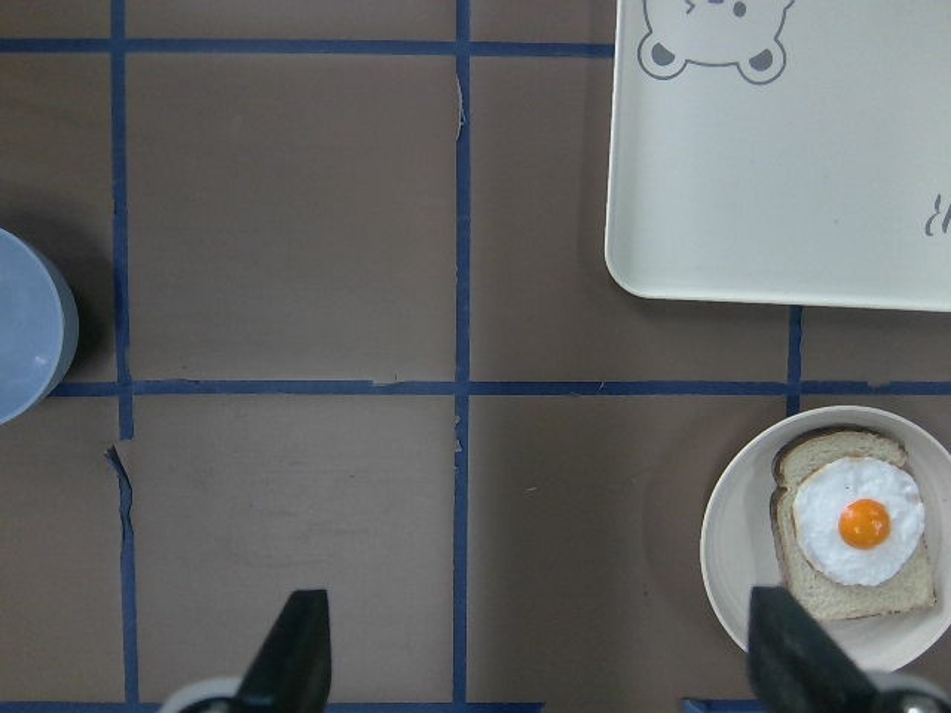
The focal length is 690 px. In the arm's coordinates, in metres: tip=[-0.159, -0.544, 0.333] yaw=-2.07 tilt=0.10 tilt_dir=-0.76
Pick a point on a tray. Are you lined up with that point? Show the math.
Tray: at (780, 174)
Going straight down, the gripper lands at: (488, 433)
Gap right in the picture ≈ 0.209 m
Gap up in the picture ≈ 0.180 m
Picture right, in the arm's axes = (cos(yaw), sin(yaw)) = (cos(-2.07), sin(-2.07)) = (-0.479, -0.878)
Picture up, in the arm's axes = (-sin(yaw), cos(yaw)) = (0.878, -0.479)
Move = gap right × picture right + gap up × picture up = 0.209 × (-0.479, -0.878) + 0.180 × (0.878, -0.479) = (0.058, -0.270) m
Goal = tip + move = (-0.159, -0.544) + (0.058, -0.270) = (-0.101, -0.814) m
Length of the move = √(0.058² + (-0.270)²) = 0.276 m
Lined up (within 0.02 m)? 0.276 ≥ 0.02, so no
